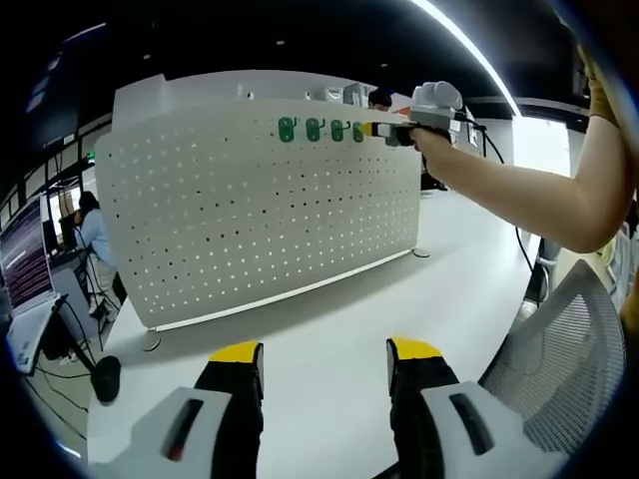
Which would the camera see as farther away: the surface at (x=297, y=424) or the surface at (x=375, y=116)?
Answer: surface at (x=375, y=116)
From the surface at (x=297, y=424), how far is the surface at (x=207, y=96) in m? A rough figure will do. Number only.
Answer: 3.14
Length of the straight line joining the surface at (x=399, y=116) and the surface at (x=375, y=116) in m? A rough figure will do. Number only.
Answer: 0.09
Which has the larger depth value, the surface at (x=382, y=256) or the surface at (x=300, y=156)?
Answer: surface at (x=382, y=256)
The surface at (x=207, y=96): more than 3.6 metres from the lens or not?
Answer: no
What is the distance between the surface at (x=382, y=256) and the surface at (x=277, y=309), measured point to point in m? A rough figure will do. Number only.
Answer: 0.29
